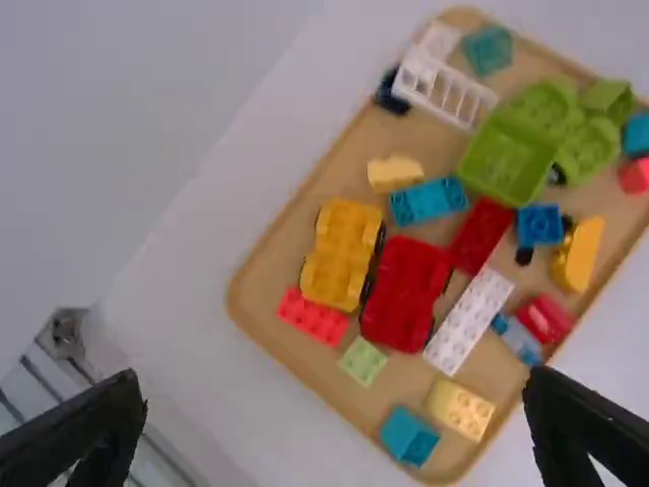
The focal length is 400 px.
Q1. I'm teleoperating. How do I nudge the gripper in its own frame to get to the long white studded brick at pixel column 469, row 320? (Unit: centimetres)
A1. Right 11.7 cm, down 13.4 cm, forward 20.8 cm.

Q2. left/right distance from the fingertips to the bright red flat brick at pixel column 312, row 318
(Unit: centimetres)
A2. Left 1.9 cm.

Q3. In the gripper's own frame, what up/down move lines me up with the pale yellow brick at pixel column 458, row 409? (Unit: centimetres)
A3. Down 19.3 cm.

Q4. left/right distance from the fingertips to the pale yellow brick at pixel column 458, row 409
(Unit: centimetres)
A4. Right 10.4 cm.

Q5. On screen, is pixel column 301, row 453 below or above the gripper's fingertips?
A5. Below.

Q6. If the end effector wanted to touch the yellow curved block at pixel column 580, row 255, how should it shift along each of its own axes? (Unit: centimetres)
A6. Right 19.8 cm, down 7.2 cm, forward 21.0 cm.

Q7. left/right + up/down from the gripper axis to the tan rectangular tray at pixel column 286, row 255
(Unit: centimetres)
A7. Left 4.7 cm, down 10.6 cm.

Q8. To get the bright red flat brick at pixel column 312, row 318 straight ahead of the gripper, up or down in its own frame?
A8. Down.

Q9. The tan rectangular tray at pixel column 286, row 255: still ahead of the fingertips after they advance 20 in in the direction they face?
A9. No.

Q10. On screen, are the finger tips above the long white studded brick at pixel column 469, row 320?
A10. No.

